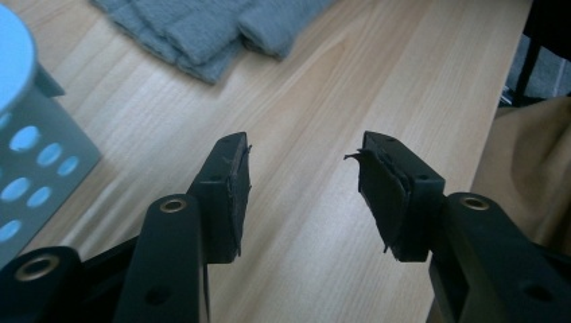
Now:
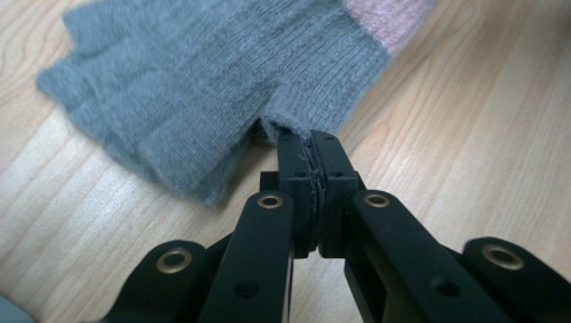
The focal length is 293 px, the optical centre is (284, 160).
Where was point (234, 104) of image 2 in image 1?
[234, 13]
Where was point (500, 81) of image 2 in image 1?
[424, 24]
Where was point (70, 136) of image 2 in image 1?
[113, 38]
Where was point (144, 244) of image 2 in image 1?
[172, 110]
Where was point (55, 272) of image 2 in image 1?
[110, 124]
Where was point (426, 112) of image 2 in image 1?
[370, 38]
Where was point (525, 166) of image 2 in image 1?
[440, 77]
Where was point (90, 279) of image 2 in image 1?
[135, 129]
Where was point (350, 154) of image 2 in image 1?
[317, 61]
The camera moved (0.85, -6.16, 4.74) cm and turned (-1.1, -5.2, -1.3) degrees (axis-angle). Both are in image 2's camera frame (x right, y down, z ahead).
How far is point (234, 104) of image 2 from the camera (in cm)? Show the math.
Match in image 1: (234, 13)
Lens distortion: small
Corrected for the turn = (234, 13) rotated by (1.1, 5.2, 1.3) degrees = (264, 7)
Shift in y = 7 - 104 = -97 px
Pixels from centre = 7 - 160 = -153 px
Depth = (focal length * move down - pixels from centre * move ahead) / shift = (293 * (-6.16) - (-153) * 4.74) / (-97) = (-1804.88 - (-725.22)) / (-97) = -1079.66 / (-97) = 11.1 cm
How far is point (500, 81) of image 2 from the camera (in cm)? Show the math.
Match in image 1: (424, 24)
Lens distortion: small
Corrected for the turn = (424, 24) rotated by (1.1, 5.2, 1.3) degrees = (463, 14)
Shift in y = 14 - 81 = -67 px
Pixels from centre = 14 - 160 = -146 px
Depth = (focal length * move down - pixels from centre * move ahead) / shift = (293 * (-6.16) - (-146) * 4.74) / (-67) = (-1804.88 - (-692.04)) / (-67) = -1112.84 / (-67) = 16.6 cm
